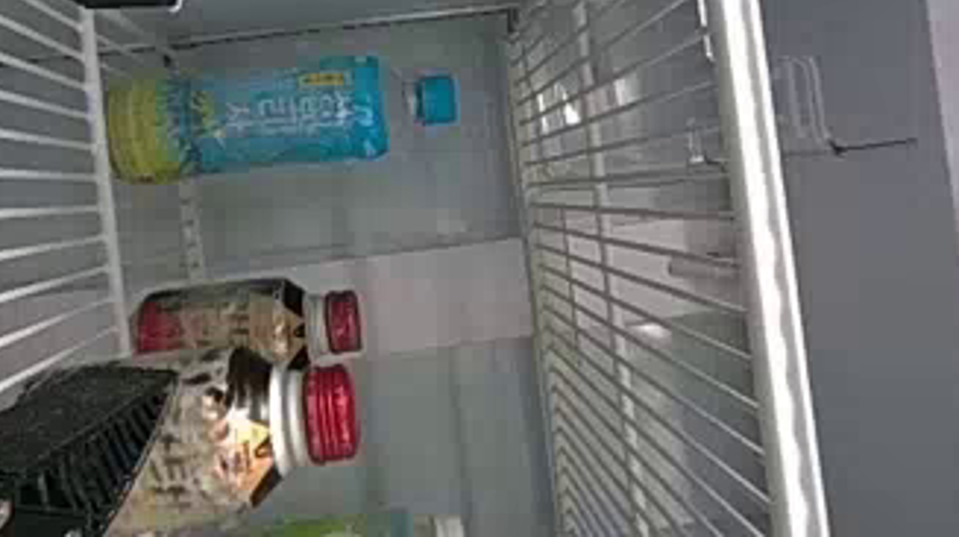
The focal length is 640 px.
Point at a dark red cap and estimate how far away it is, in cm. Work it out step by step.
Location: (329, 382)
Edge pixels: (326, 369), (335, 459)
Size in pixels = √((335 − 326)² + (459 − 369)²) = 90 px
Real size ≈ 3.5 cm
Depth = focal length × real size ÷ size in pixels = 640 × 3.5 ÷ 90 = 24.9 cm
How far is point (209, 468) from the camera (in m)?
0.229
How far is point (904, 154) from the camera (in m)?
0.386
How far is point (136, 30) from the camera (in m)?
0.438
